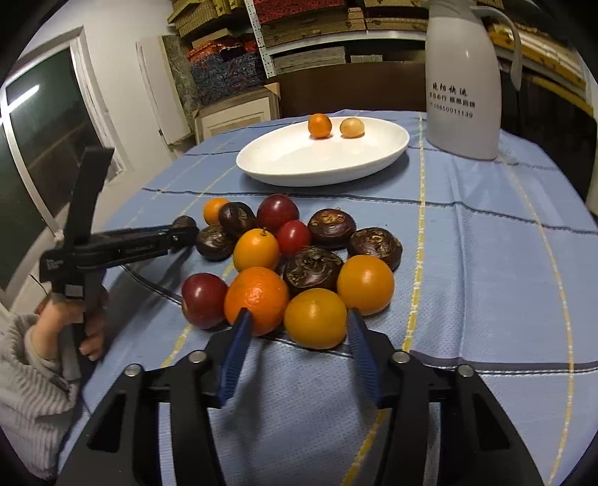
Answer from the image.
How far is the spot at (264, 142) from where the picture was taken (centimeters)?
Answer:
It's roughly 37.3 centimeters from the lens.
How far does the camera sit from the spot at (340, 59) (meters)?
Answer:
Roughly 0.827 meters from the viewpoint.
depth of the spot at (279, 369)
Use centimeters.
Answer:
13.2 centimeters from the camera.
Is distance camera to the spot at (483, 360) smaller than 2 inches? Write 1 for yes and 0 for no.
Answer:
0
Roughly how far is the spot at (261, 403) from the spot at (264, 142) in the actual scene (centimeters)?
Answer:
About 39.0 centimeters, straight-line.
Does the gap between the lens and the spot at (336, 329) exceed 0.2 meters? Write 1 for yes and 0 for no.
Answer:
0
